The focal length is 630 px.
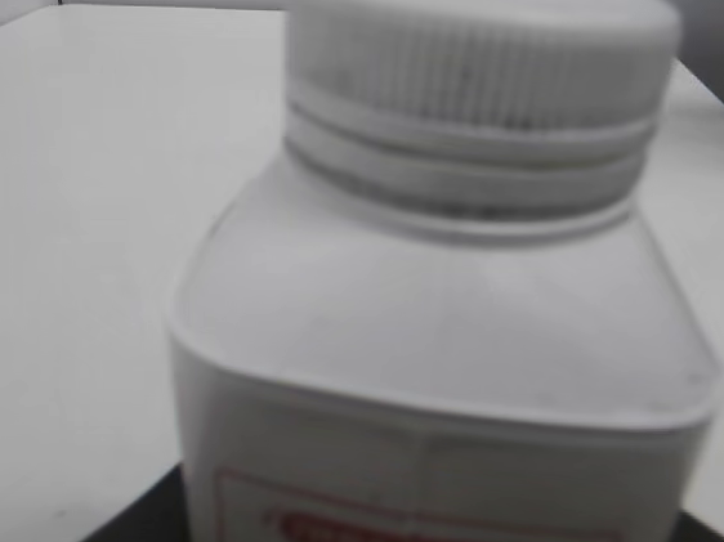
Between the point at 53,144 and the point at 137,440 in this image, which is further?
the point at 53,144

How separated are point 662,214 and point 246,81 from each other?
0.301 meters

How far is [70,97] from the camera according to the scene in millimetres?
439

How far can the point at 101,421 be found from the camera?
0.652 feet

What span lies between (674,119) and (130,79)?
1.244ft

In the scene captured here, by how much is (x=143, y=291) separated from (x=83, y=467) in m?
0.086

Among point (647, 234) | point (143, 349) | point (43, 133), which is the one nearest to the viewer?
point (143, 349)

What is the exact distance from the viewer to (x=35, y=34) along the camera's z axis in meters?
0.567

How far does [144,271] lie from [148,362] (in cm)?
5.9

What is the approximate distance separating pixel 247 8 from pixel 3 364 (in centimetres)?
53.2

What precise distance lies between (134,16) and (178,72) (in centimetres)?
18.3

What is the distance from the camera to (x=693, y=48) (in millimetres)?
598

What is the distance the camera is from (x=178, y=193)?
324mm

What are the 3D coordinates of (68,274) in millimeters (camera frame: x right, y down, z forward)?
(-120, 1, 265)

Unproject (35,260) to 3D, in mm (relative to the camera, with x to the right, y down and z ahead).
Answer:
(-138, -4, 274)

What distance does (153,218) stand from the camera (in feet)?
0.996

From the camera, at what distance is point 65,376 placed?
215 mm

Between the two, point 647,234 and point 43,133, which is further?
point 43,133

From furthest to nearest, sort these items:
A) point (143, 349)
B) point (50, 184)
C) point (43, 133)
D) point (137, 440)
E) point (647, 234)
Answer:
1. point (43, 133)
2. point (50, 184)
3. point (647, 234)
4. point (143, 349)
5. point (137, 440)

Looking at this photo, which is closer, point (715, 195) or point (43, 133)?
point (715, 195)

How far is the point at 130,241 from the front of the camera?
0.939 feet

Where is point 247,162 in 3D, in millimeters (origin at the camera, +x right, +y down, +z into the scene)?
(-63, -60, 353)

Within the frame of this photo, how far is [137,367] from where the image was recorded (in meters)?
0.219
